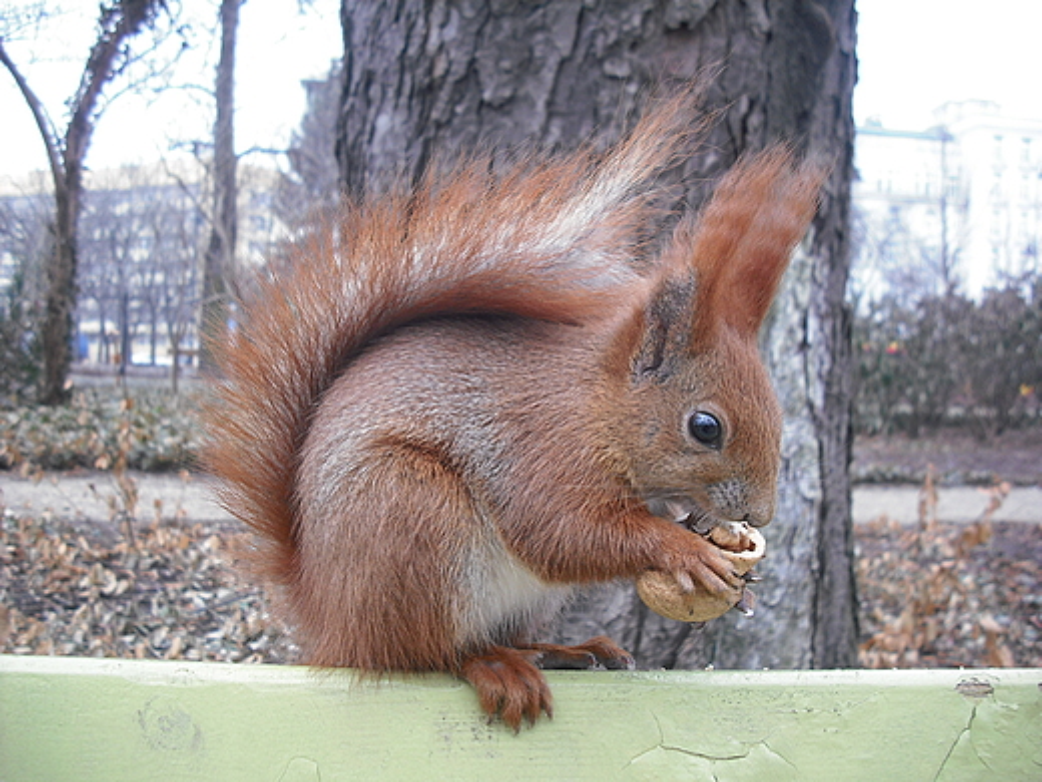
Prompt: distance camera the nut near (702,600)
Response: Roughly 34 cm.

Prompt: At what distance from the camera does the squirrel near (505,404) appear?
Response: Roughly 38 cm.

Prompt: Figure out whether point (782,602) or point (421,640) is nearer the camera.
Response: Point (421,640).

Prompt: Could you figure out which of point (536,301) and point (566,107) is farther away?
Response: Point (566,107).

